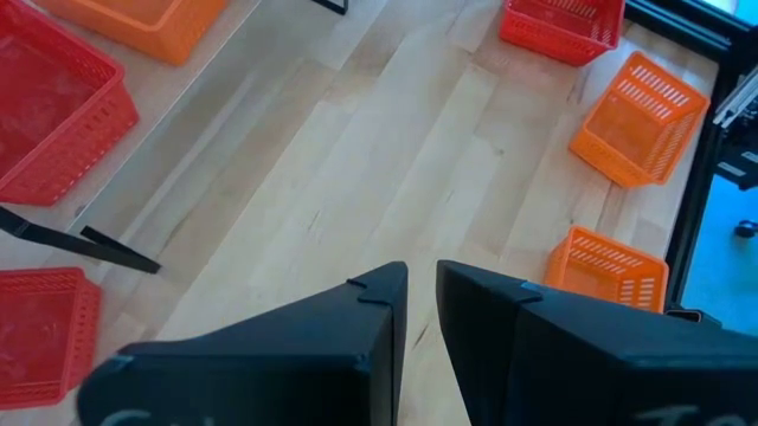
Relative to the gripper's fingertips, the red basket at (45, 84) is positioned 26.1 centimetres to the left, 5.2 centimetres up and 20.1 centimetres forward.
